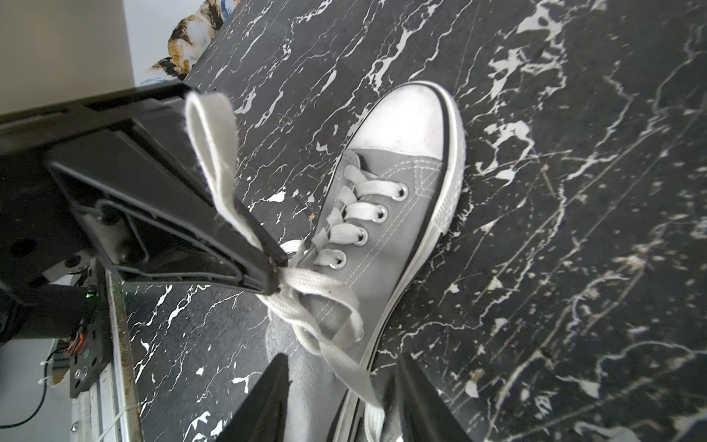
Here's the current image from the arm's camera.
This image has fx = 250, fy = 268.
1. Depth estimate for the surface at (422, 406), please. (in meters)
about 0.069m
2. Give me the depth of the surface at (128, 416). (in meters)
about 0.251m
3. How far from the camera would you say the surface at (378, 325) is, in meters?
about 0.140m
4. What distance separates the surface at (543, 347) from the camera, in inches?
about 4.9in
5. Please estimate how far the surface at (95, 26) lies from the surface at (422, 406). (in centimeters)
about 16.3cm
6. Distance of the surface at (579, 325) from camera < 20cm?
yes
